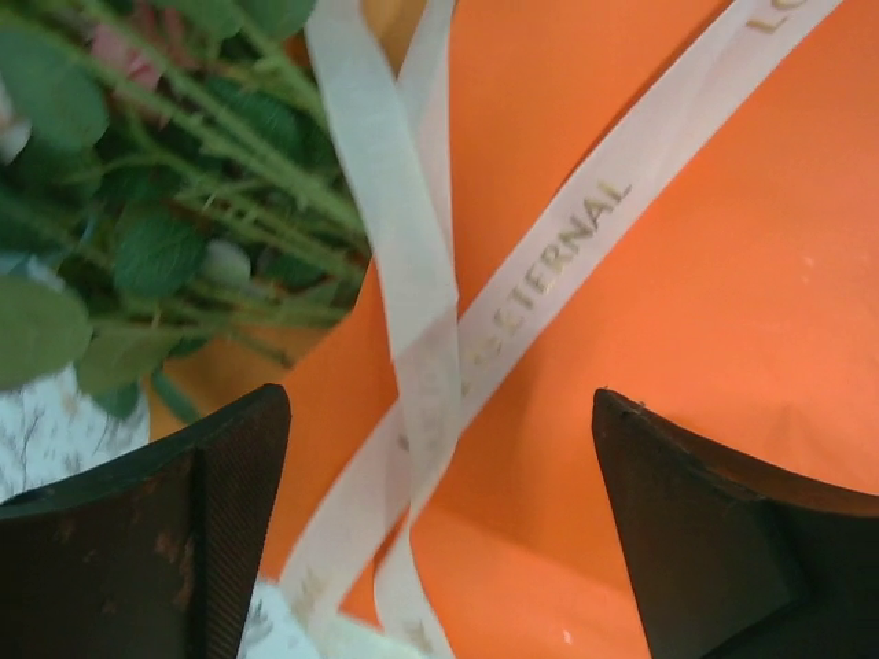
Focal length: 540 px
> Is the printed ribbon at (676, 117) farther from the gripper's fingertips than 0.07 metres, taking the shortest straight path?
Yes.
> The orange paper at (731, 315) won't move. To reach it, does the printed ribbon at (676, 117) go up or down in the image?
down
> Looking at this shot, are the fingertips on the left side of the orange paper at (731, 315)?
Yes.
